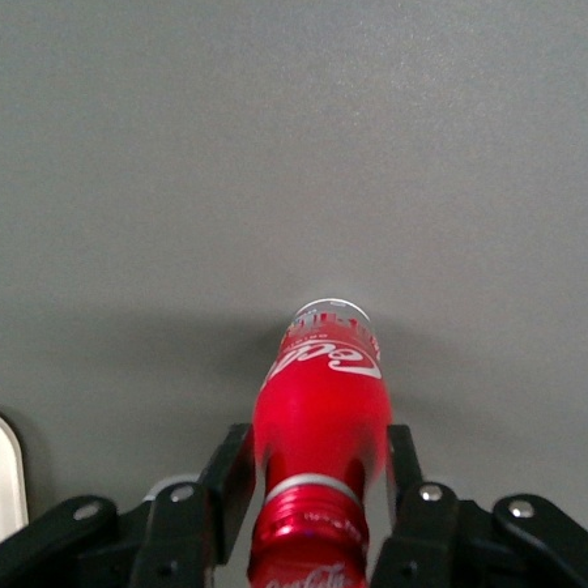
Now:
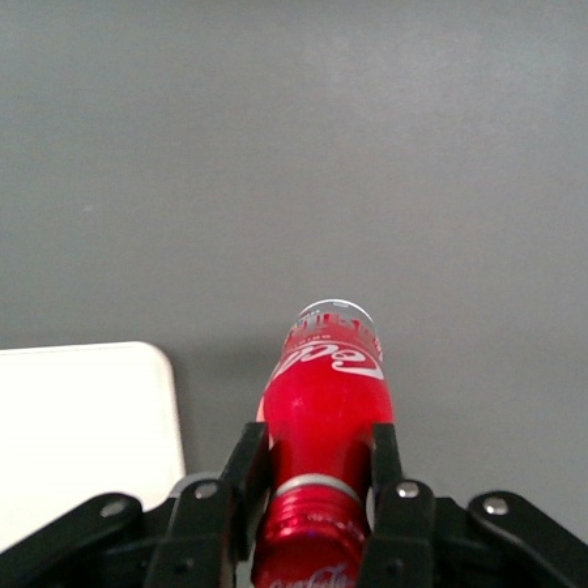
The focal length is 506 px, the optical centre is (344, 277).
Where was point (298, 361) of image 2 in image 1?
moved
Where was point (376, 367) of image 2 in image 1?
moved
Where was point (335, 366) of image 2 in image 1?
moved
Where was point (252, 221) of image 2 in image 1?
[172, 198]
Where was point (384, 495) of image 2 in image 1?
on the gripper
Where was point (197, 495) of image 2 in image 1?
on the gripper
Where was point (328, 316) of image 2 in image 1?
moved
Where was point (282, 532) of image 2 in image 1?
moved
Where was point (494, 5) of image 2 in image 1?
out of view
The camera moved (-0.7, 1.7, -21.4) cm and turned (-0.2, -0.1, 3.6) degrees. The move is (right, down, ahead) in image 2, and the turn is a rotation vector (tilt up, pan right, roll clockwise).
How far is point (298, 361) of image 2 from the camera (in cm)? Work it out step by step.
Match in image 1: it moved, so can't triangulate
Depth ~ 17.7 cm
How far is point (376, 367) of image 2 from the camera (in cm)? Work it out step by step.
Match in image 1: it moved, so can't triangulate
Depth ~ 18.7 cm
